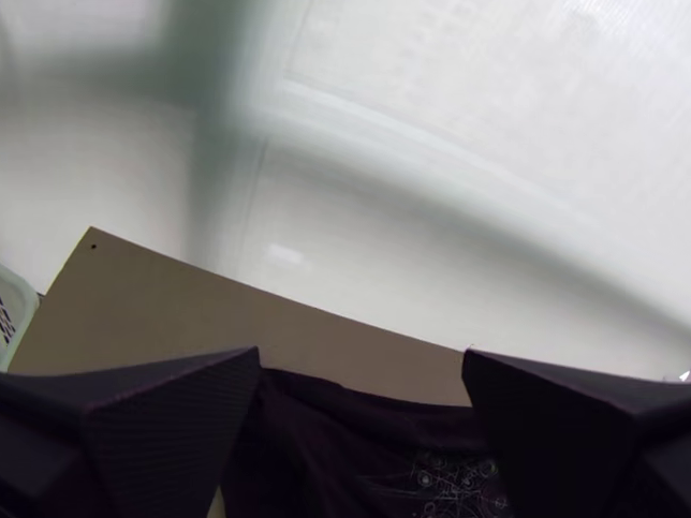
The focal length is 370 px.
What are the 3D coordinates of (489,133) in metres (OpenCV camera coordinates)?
(0.146, -0.129, 0.342)

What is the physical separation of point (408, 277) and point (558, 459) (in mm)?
461

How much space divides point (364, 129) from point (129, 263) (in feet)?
1.008

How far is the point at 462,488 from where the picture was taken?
1.119ft

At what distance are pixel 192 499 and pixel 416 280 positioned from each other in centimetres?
47.3

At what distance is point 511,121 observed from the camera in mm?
327

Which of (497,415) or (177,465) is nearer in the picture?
(177,465)

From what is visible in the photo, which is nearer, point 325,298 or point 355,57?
point 355,57

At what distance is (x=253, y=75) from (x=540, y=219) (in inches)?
14.45

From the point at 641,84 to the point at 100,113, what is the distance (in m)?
0.593

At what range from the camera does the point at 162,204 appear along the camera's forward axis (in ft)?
1.489

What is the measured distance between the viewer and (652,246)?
0.409m

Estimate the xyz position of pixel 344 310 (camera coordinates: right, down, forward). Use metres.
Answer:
(-0.001, 0.082, 0.585)

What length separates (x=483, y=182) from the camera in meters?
0.389

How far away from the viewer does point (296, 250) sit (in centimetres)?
50.2

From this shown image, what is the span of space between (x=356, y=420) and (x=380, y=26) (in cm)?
37.2

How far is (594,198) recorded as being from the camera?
37.4 cm

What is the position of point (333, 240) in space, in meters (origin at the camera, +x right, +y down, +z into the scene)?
(-0.016, -0.024, 0.483)

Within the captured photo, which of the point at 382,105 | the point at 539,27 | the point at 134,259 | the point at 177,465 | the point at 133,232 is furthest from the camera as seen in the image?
the point at 133,232

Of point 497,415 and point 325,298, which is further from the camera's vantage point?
point 325,298

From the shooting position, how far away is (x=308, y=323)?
1.391 ft

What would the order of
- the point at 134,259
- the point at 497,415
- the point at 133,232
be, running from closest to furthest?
the point at 497,415, the point at 134,259, the point at 133,232

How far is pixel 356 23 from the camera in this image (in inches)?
10.83
